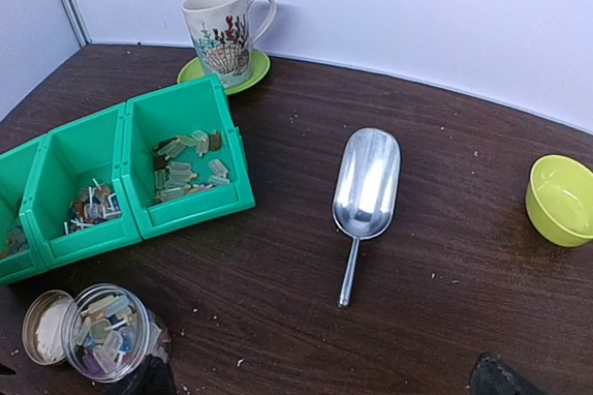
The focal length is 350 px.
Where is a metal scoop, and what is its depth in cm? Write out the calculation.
Location: (366, 190)
Opposite edges: (333, 213), (389, 223)
Apparent span = sqrt((389 - 333)^2 + (223 - 213)^2) = 57 px
Actual span: about 5.3 cm
Depth = focal length * actual span / apparent span = 350 * 5.3 / 57 = 32.5 cm
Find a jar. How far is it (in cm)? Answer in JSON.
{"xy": [108, 332], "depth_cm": 24.4}
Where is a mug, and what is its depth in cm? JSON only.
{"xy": [217, 11], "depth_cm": 40.3}
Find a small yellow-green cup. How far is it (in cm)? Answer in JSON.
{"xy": [568, 201], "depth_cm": 34.7}
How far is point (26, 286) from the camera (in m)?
0.311
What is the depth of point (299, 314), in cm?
30.3
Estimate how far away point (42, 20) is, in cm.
59.1
